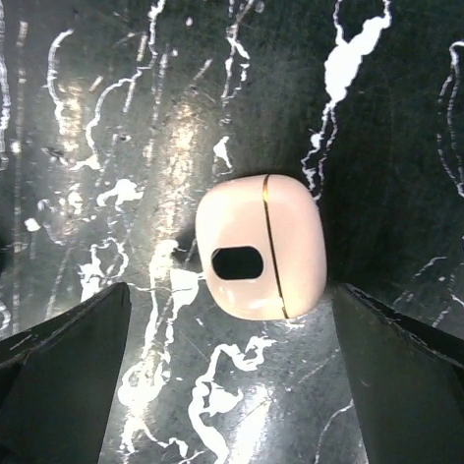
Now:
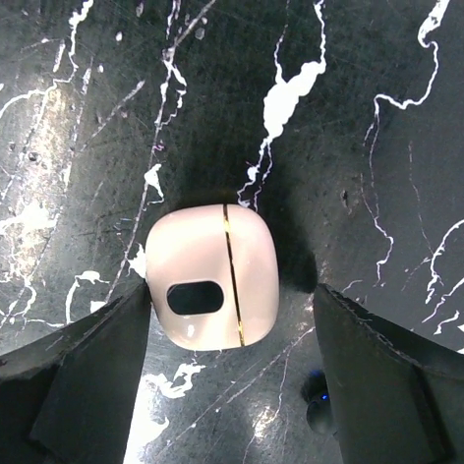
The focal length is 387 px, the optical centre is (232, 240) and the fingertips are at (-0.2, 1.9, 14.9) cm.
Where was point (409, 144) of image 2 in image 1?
out of view
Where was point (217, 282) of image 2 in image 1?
[256, 248]
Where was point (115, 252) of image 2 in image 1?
[190, 222]
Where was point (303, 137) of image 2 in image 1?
[368, 98]
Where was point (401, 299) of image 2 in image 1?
out of view
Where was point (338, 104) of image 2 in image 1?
[407, 59]
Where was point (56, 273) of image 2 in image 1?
[142, 241]
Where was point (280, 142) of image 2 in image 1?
[344, 105]
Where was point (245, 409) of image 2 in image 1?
[317, 392]
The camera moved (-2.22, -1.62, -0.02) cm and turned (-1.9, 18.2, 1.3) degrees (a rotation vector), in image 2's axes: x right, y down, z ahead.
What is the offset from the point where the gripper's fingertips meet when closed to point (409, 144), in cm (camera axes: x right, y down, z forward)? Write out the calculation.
Match in image 1: out of view, so can't triangulate
Depth ≈ 13.5 cm
Right of the camera = (x - centre x) × depth / focal length = (409 - 232) × 13.5 / 387 = 6.2 cm
Down from the camera = (y - centre y) × depth / focal length = (144 - 240) × 13.5 / 387 = -3.3 cm
Offset = (right, down, depth) - fingertips = (6.2, -3.3, 13.5) - (-0.2, 1.9, 14.9) = (6.4, -5.2, -1.4) cm
Would the fingertips close on that exact spot? no
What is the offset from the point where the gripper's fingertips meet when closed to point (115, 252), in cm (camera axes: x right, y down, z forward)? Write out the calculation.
Match in image 1: (190, 222)
Lens distortion: small
Without the rotation = (190, 222) rotated by (1.9, -18.2, -1.3) degrees = (56, 209)
Shift in x = 56 - 115 = -59 px
Pixels from centre = 56 - 232 = -176 px
Depth = (focal length × move right - pixels from centre × move ahead) / shift = (387 × (-2.22) - (-176) × (-0.02)) / (-59) = (-859.14 - 3.52) / (-59) = -862.66 / (-59) = 14.6 cm
Right of the camera = (x - centre x) × depth / focal length = (115 - 232) × 14.6 / 387 = -4.4 cm
Down from the camera = (y - centre y) × depth / focal length = (252 - 240) × 14.6 / 387 = 0.5 cm
Offset = (right, down, depth) - fingertips = (-4.4, 0.5, 14.6) - (-0.2, 1.9, 14.9) = (-4.2, -1.4, -0.3) cm
Would the fingertips close on that exact spot? maybe
